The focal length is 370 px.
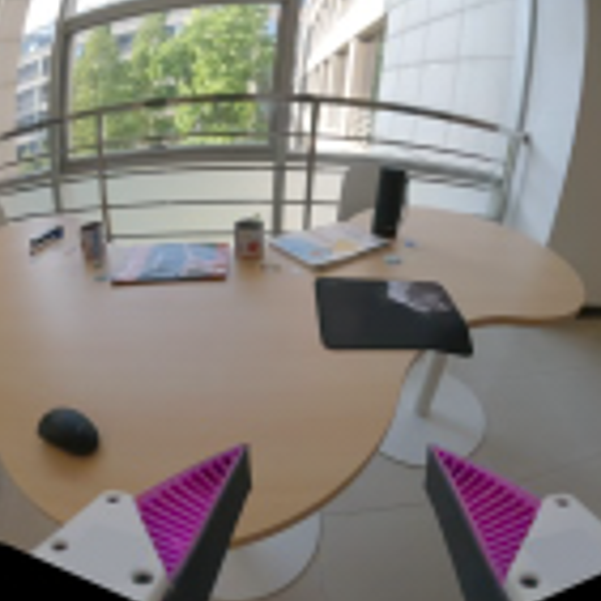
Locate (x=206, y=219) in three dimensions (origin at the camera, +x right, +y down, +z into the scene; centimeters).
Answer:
(-58.5, -50.1, 222.6)

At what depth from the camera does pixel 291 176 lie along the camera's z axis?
212.7 centimetres

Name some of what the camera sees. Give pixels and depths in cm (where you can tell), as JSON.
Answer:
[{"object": "small cup", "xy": [249, 240], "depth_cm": 86.2}, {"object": "round wooden table", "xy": [223, 343], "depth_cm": 62.5}, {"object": "large window", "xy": [193, 53]}, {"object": "metal railing", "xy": [245, 130], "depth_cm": 199.8}, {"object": "dark rectangular mouse mat", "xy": [390, 313], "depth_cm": 72.1}]

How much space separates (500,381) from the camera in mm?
1621

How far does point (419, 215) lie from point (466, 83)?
6.758 feet

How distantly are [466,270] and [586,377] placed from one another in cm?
146.0

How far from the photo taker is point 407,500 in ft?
3.60

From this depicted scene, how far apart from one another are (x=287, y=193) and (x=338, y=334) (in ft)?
5.54

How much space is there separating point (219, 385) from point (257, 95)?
182.6 cm

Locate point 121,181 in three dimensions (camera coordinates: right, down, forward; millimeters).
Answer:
(-1123, -740, 2039)

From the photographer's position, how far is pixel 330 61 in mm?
1921

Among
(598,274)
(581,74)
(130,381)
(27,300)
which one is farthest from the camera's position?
(598,274)

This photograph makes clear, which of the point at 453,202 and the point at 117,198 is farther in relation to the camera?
the point at 453,202

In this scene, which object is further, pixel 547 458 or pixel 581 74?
pixel 581 74

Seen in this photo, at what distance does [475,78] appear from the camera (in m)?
2.33

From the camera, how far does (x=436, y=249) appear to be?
103.4cm

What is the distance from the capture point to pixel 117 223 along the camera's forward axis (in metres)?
2.17

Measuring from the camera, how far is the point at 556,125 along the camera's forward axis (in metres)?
1.64
